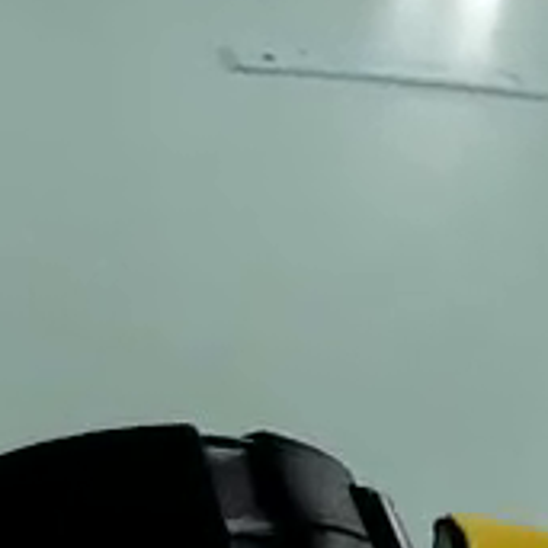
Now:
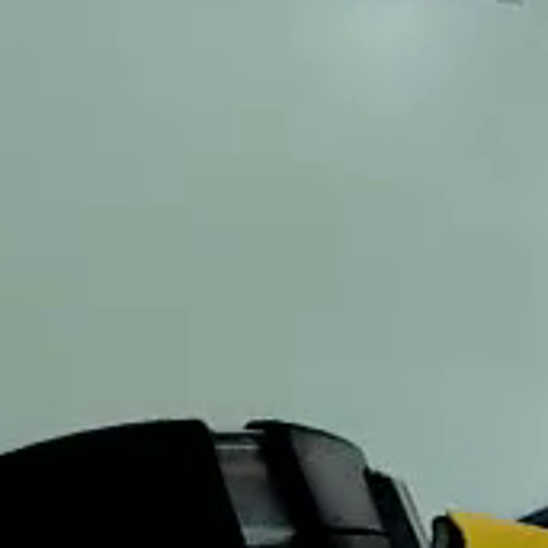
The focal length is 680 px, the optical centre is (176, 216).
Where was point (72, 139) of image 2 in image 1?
[112, 227]
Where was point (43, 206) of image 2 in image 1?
[78, 289]
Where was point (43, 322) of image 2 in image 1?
[67, 397]
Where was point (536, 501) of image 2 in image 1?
out of view
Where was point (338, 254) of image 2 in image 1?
[371, 345]
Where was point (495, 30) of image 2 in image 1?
[541, 128]
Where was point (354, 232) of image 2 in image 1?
[388, 323]
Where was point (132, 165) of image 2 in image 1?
[170, 254]
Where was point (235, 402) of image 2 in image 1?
hidden
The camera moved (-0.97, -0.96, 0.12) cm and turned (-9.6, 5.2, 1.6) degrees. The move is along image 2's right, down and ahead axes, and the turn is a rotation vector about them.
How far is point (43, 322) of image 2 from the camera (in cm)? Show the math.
Match in image 1: (67, 397)
Lens distortion: too large to triangulate
Depth by eye ≈ 20.0 cm
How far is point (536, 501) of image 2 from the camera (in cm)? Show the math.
Match in image 1: out of view, so can't triangulate
Depth by eye ≈ 16.7 cm
